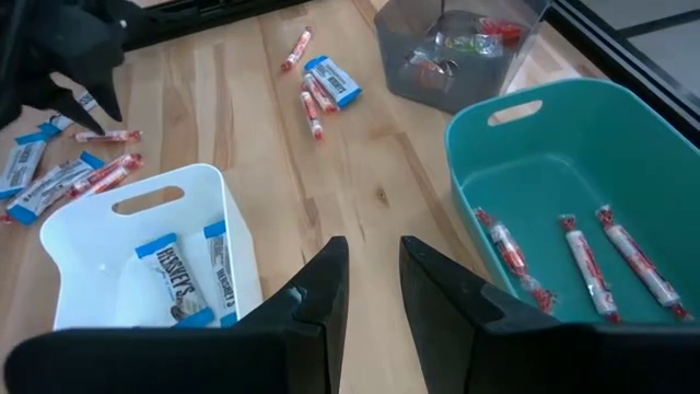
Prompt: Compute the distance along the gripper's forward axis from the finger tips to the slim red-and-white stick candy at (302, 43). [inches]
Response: 15.8 in.

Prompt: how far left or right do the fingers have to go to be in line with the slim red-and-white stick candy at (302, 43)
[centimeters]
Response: Left: 7.1 cm.

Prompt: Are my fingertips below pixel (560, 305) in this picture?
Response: Nope.

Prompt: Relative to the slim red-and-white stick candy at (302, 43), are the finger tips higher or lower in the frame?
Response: Lower.

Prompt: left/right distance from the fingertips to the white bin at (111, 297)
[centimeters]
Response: Left: 20.9 cm.

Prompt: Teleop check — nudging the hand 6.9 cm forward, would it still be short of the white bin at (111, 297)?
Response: Yep.

